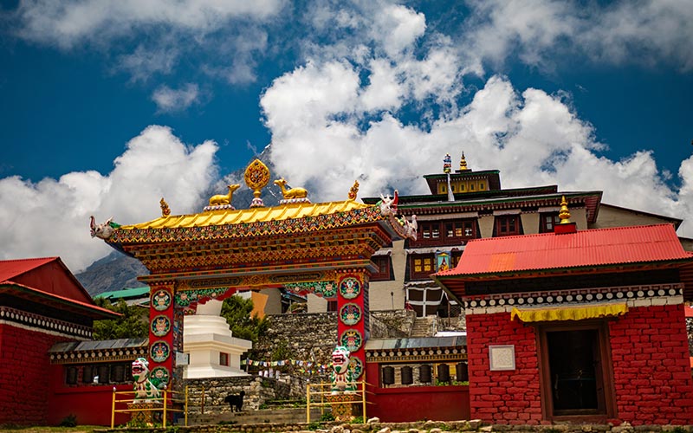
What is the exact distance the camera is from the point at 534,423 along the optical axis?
18516 millimetres

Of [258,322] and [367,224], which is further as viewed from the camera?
[258,322]

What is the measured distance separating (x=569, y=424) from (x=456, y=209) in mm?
34927

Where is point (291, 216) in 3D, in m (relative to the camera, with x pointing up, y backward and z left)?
(-0.01, -21.70, 1.47)

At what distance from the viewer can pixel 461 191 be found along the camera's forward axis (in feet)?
212

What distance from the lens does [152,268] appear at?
23.0 metres

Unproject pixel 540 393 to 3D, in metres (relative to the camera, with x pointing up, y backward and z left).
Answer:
(-4.10, -18.72, -4.50)

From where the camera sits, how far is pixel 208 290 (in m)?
22.5

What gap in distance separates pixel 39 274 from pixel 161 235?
4512 mm

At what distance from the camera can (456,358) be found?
2023cm

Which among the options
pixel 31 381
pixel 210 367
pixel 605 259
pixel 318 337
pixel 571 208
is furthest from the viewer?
pixel 571 208

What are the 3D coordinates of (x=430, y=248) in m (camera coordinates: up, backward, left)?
(-2.06, -52.75, -5.50)

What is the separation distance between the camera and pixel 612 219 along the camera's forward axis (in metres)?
55.6

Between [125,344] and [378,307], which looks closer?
[125,344]

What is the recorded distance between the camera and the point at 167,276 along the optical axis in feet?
74.5

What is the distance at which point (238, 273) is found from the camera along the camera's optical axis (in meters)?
22.1

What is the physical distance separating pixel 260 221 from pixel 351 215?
2.52 meters

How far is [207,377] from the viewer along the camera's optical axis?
88.8 ft

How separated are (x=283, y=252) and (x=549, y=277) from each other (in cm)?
700

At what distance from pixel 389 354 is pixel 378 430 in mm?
2847

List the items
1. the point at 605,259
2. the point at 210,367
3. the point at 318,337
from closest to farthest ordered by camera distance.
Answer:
the point at 605,259 → the point at 210,367 → the point at 318,337

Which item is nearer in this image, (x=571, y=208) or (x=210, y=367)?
(x=210, y=367)

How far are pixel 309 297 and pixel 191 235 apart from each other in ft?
105
